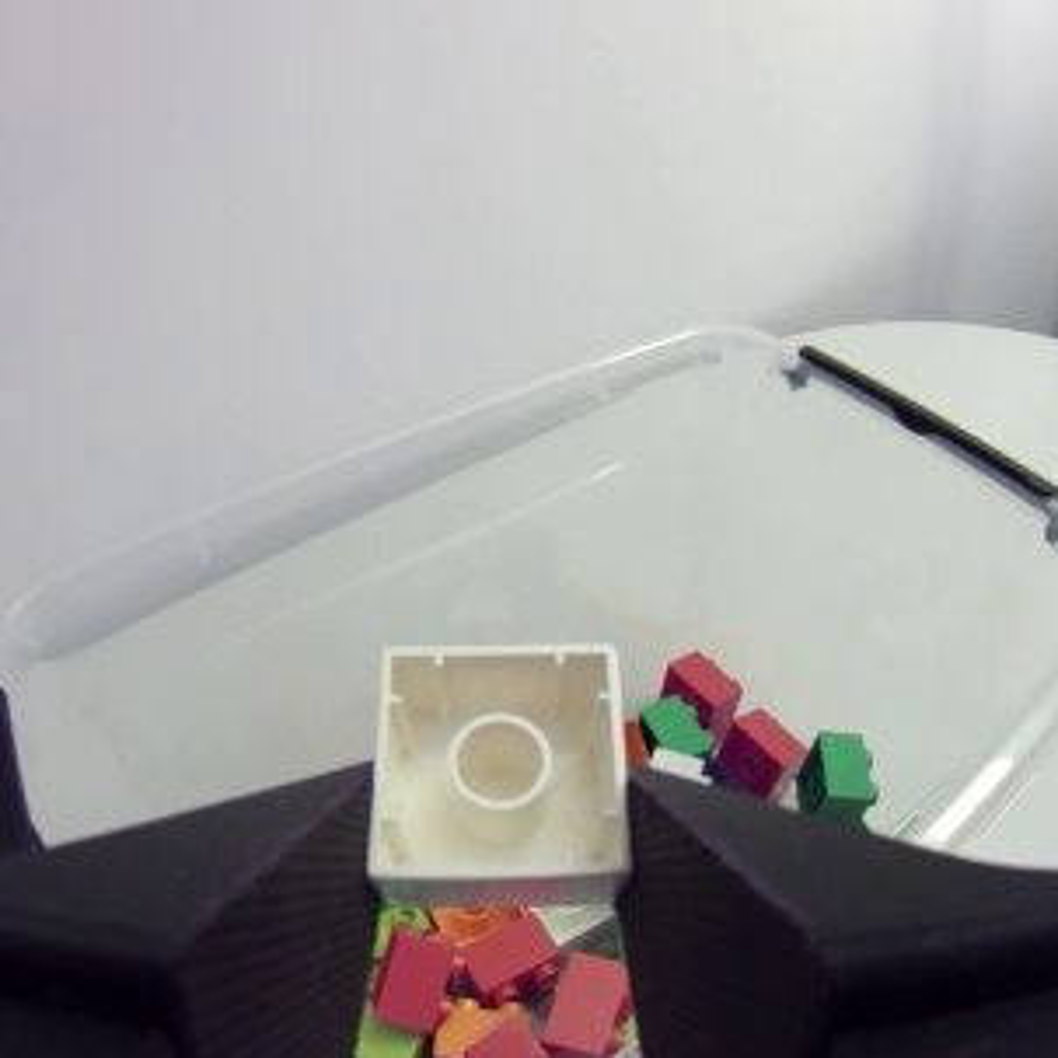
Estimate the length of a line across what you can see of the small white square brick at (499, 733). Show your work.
Real size: about 2.9 cm
Edges: (499, 647), (499, 881)
Size in pixels = 881 - 647 = 234 px
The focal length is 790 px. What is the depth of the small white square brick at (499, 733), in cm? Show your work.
Distance = focal length * real size / size in pixels = 790 * 2.9 / 234 = 9.8 cm
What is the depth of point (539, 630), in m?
0.30
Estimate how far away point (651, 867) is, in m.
0.08
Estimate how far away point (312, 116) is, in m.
0.36
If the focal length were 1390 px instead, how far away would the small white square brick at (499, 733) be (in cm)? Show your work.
Distance = focal length * real size / size in pixels = 1390 * 2.9 / 234 = 17.2 cm
